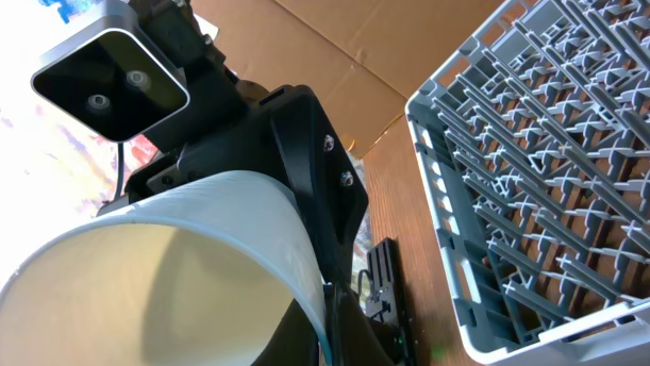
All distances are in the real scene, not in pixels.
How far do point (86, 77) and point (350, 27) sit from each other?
2.339 feet

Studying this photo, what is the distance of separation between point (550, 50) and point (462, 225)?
289mm

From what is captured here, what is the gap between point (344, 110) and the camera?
885 mm

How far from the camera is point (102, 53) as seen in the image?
122mm

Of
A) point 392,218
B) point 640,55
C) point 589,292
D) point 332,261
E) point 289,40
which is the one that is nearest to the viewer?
point 332,261

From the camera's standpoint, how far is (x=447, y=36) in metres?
0.738

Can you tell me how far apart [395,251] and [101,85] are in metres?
0.570

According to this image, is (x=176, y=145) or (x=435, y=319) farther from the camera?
(x=435, y=319)

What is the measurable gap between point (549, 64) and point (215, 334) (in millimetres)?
587

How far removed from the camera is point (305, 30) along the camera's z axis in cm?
77.8

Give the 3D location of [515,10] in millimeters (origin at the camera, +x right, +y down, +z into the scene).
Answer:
(310, -282, 563)

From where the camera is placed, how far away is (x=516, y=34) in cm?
54.7

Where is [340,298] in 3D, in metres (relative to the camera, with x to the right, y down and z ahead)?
(0.004, 0.027, 0.080)

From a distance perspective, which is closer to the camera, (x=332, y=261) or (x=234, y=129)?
(x=332, y=261)

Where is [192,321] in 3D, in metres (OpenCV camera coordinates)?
(-0.047, 0.049, 0.121)

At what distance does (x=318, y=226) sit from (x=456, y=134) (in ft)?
1.696

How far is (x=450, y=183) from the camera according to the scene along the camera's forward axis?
20.82 inches

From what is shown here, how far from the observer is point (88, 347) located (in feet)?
0.322

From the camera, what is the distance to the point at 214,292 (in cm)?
12.5

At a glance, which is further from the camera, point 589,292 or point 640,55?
point 640,55

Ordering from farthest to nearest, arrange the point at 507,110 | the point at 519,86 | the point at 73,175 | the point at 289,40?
the point at 73,175
the point at 289,40
the point at 507,110
the point at 519,86

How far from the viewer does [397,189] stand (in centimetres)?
72.8

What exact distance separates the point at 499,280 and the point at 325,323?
41.4cm
